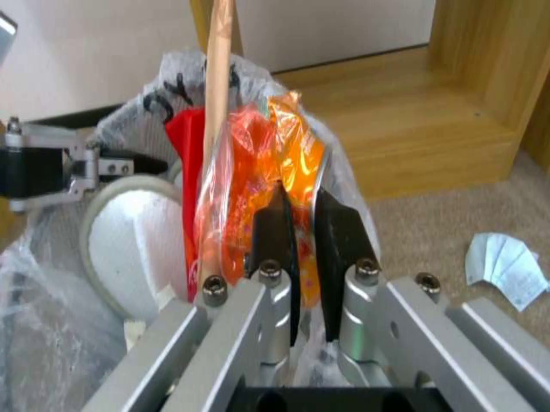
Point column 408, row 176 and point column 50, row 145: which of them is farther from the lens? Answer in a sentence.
Of point column 408, row 176 and point column 50, row 145, the one sitting further away is point column 408, row 176.
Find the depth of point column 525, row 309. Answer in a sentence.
The distance from the camera to point column 525, row 309 is 41 cm.
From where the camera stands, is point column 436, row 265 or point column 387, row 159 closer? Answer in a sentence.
When point column 436, row 265 and point column 387, row 159 are compared by distance to the camera, the closer is point column 436, row 265.
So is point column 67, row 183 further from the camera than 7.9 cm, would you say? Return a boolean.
true
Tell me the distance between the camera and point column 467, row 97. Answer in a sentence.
The photo places point column 467, row 97 at a depth of 62 cm.
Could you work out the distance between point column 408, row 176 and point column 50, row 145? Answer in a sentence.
In the real scene, point column 408, row 176 and point column 50, row 145 are separated by 58 cm, point to point.
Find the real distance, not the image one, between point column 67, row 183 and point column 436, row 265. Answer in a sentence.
The actual distance between point column 67, row 183 and point column 436, row 265 is close to 52 cm.
